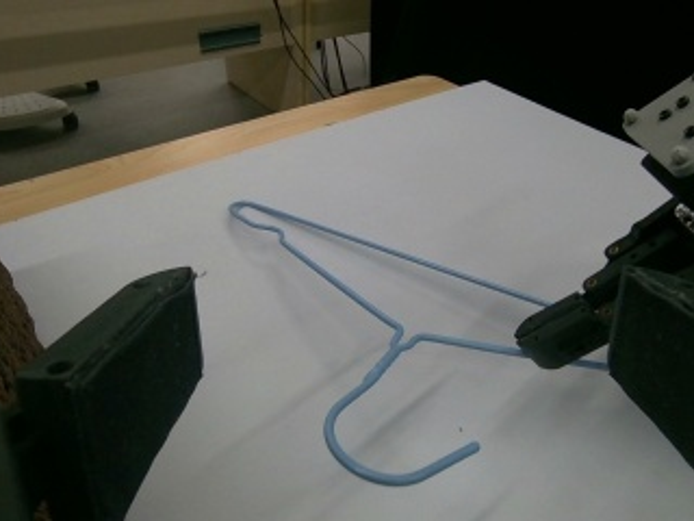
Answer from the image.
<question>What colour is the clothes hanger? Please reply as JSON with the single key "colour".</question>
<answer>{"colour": "blue"}</answer>
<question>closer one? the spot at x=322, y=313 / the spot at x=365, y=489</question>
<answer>spot at x=365, y=489</answer>
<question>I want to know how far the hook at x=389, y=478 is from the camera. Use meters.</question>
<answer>0.240</answer>
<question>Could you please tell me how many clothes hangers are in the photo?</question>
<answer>Just one</answer>
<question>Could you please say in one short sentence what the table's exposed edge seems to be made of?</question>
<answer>It seems to be made of light-coloured wood.</answer>
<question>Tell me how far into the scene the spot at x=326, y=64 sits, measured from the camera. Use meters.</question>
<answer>1.837</answer>
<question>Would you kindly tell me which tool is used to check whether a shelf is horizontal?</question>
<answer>A spirit level</answer>
